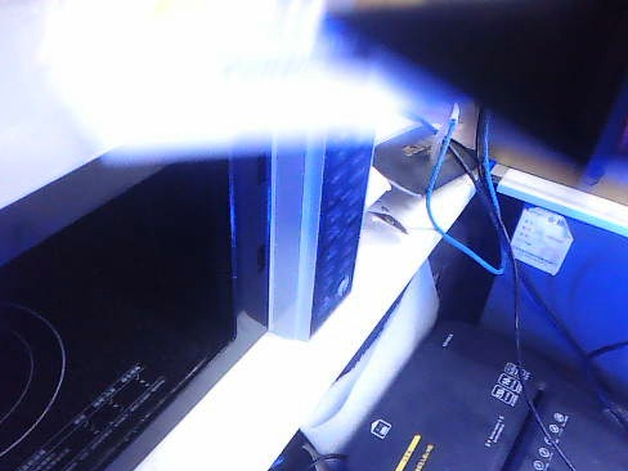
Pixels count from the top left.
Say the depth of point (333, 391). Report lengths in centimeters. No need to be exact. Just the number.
73

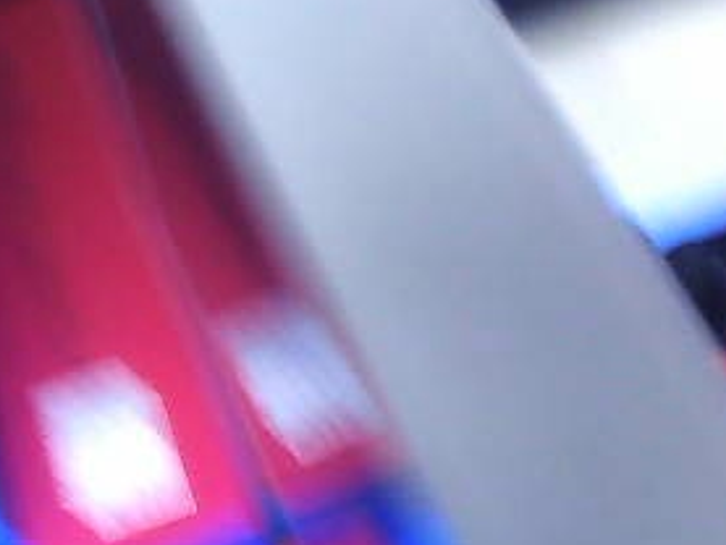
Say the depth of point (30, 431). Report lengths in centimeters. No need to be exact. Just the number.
56

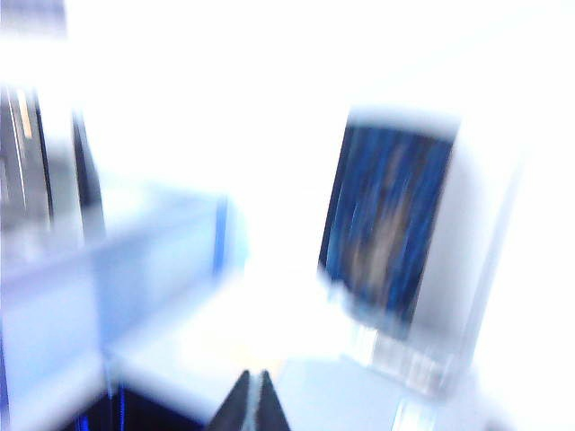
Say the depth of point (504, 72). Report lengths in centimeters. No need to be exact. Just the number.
78

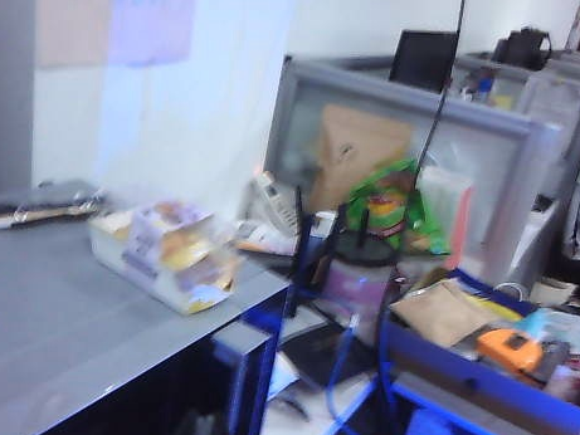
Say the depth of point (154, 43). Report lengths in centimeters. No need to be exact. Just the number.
87

